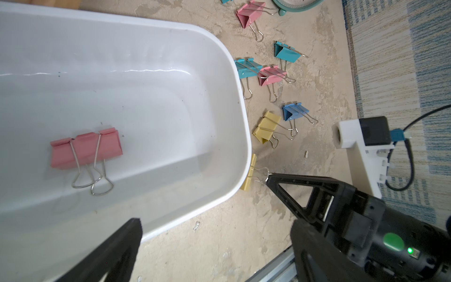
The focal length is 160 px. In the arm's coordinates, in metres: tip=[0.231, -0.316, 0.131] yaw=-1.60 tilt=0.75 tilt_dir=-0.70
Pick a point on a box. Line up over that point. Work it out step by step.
Box: at (240, 107)
Where the gripper would land: (174, 191)
Error right in the picture ≈ 0.057 m
Error up in the picture ≈ 0.089 m
Picture right, in the arm's axes = (cos(yaw), sin(yaw)) = (cos(-1.60), sin(-1.60)) = (-0.029, -1.000)
Picture up, in the arm's axes = (-sin(yaw), cos(yaw)) = (1.000, -0.029)
Move = error right * picture right + error up * picture up = 0.057 * (-0.029, -1.000) + 0.089 * (1.000, -0.029) = (0.087, -0.060) m
Target = tip + move = (0.231, -0.316) + (0.087, -0.060) = (0.318, -0.376) m
Length of the move = sqrt(0.087^2 + (-0.060)^2) = 0.106 m
Lined up to begin with (within 0.02 m)? 0.106 >= 0.02, so no
